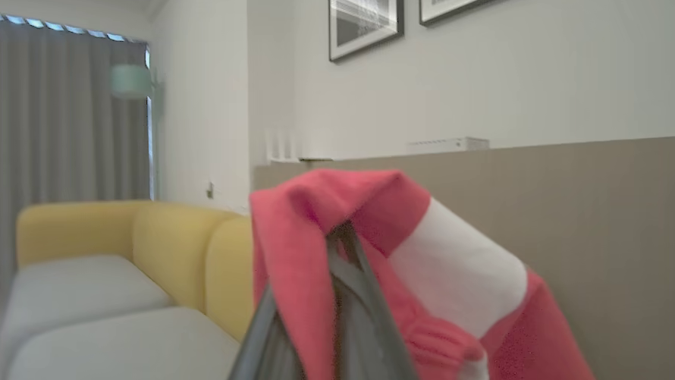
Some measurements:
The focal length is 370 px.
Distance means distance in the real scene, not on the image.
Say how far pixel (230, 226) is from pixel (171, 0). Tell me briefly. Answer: Around 221 centimeters.
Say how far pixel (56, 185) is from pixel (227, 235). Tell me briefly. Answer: Around 229 centimeters.
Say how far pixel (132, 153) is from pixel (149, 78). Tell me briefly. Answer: Around 74 centimeters.
